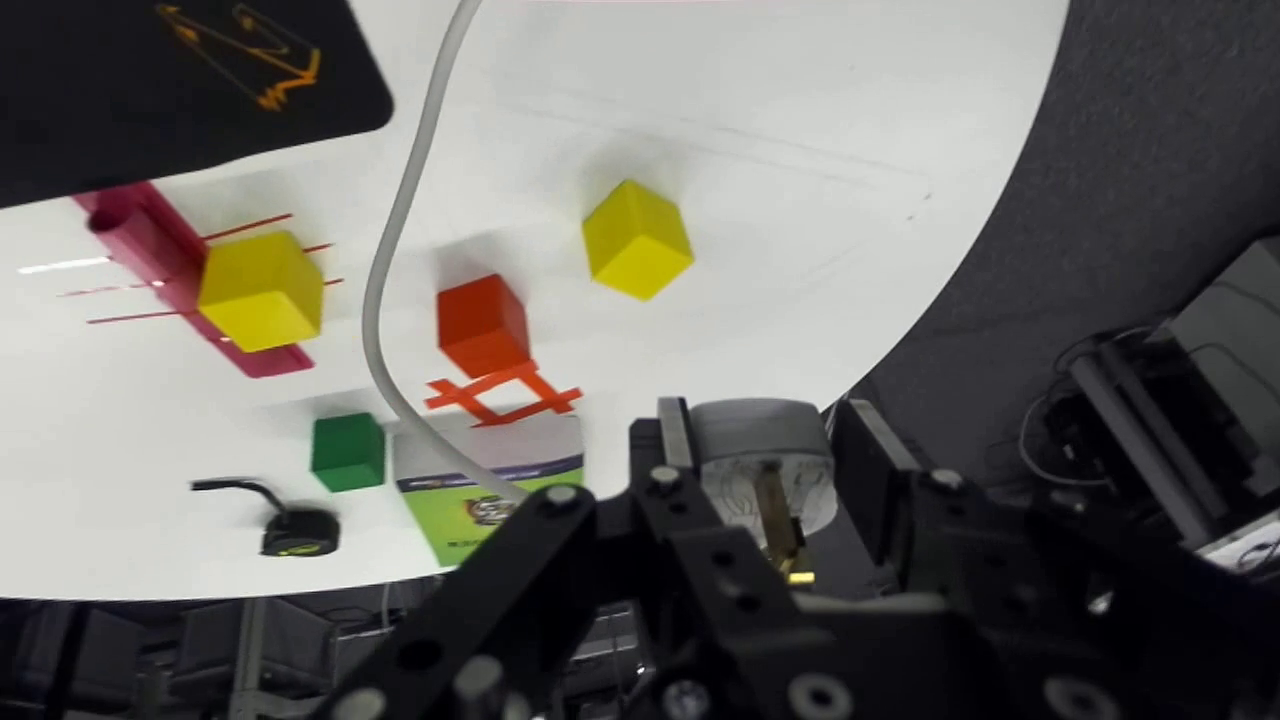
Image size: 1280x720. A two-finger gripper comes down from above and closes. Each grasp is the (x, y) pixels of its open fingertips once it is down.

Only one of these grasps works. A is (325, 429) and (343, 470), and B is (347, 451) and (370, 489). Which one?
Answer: A

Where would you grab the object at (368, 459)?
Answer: [[302, 459], [404, 446]]

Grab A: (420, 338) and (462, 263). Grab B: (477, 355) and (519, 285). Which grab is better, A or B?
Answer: B

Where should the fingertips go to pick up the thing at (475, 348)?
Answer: [[428, 334], [531, 297]]

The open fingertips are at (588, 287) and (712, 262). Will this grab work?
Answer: No

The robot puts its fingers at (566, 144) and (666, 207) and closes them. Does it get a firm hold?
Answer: No

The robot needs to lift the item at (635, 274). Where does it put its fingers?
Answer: [[567, 248], [701, 226]]

